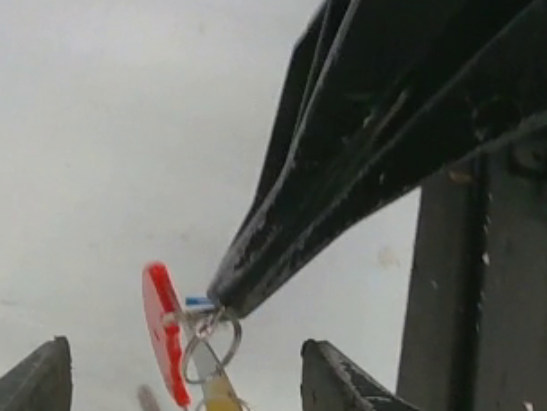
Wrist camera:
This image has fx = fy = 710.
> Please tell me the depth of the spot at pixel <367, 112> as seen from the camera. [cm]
14.7
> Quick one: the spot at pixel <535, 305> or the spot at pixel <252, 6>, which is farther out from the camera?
spot at pixel <252, 6>
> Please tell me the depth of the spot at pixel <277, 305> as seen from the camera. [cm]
40.7
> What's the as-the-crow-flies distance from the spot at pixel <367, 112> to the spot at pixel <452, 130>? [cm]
1.7
